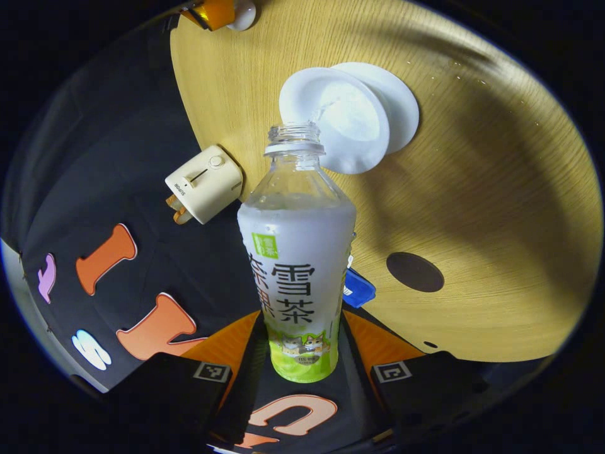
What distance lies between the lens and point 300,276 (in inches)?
3.41

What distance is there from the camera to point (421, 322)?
29.2 centimetres

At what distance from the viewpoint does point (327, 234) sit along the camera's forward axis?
81mm

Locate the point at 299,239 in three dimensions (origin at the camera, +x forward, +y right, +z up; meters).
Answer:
(0.079, -0.001, -0.006)

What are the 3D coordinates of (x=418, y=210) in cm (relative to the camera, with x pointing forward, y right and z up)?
(18.1, 11.8, 2.0)

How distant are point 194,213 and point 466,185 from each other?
513 mm

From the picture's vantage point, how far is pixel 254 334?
107mm

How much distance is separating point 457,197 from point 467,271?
0.099 metres

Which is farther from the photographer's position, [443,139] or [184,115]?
[184,115]

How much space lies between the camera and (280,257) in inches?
3.30

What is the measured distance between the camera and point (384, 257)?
0.275 metres

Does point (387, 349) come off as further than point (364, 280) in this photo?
No

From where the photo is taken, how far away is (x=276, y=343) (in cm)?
11.4

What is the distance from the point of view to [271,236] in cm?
8.0

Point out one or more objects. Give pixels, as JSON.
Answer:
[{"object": "teacup", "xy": [338, 117]}, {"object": "water bottle", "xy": [298, 264]}]

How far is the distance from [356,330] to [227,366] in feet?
0.265

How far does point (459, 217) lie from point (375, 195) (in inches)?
3.90

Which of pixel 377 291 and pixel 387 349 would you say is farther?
pixel 377 291
